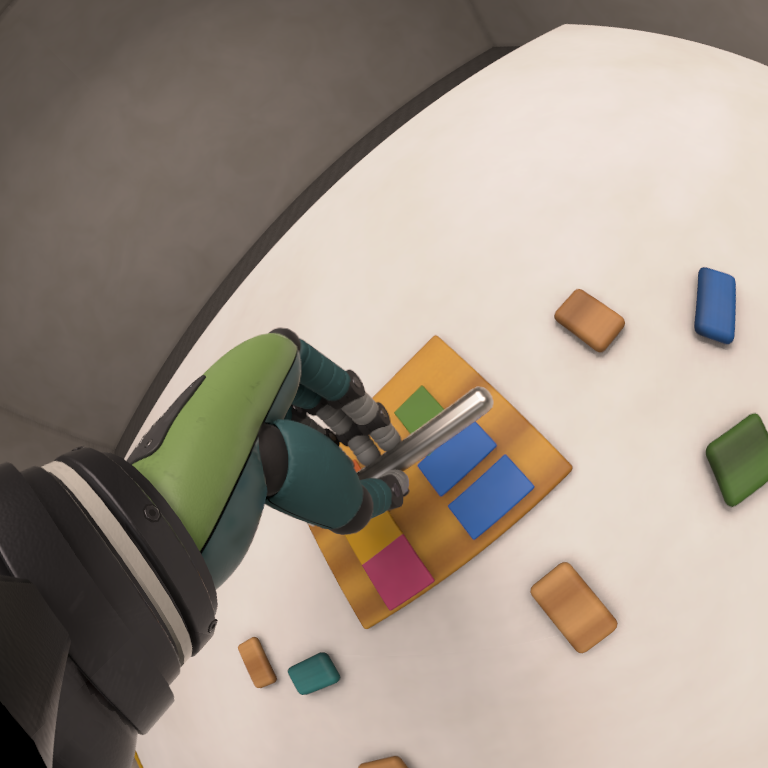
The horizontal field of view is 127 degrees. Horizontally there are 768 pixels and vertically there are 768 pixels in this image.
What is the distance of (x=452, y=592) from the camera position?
8.31 inches

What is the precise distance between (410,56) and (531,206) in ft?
9.474

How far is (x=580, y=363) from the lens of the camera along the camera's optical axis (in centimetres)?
22.3

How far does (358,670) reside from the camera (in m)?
0.216

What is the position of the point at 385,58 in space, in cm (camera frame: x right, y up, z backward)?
(1.1, 248.9, -181.7)

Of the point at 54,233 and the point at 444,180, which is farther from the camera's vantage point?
the point at 54,233

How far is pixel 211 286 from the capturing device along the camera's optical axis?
242.7 centimetres

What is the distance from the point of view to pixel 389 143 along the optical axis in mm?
493

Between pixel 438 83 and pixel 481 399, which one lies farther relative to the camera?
pixel 438 83

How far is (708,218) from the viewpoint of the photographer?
0.611ft

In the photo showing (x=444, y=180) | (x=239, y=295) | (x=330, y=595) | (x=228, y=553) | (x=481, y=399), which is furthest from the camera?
(x=239, y=295)

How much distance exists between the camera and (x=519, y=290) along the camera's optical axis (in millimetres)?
271

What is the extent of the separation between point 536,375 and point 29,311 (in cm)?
314.0

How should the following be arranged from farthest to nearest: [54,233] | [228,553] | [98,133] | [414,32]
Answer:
[414,32]
[54,233]
[98,133]
[228,553]

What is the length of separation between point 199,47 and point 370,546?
2716 millimetres

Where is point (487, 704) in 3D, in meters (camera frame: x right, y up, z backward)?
(0.072, -0.224, -0.160)

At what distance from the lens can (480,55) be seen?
2.012m

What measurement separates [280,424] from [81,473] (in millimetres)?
59

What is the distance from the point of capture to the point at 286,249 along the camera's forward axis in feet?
1.687

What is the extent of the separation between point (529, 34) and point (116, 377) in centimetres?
455.4

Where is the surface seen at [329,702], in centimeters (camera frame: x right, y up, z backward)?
(-4.8, -28.3, -21.3)

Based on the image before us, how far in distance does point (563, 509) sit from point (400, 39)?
315.0 cm

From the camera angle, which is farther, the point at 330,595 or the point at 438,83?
the point at 438,83
